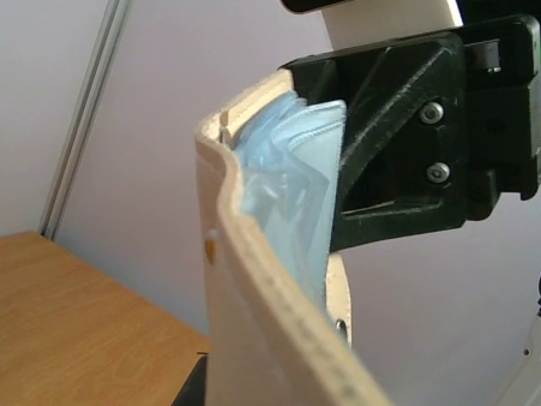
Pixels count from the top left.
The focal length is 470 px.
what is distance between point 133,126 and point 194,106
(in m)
0.128 m

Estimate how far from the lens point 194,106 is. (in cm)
82.4 cm

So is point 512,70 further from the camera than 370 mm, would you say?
No

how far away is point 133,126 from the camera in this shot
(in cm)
85.8 cm

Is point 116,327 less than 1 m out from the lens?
Yes

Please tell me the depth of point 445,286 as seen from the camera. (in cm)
74.8 cm

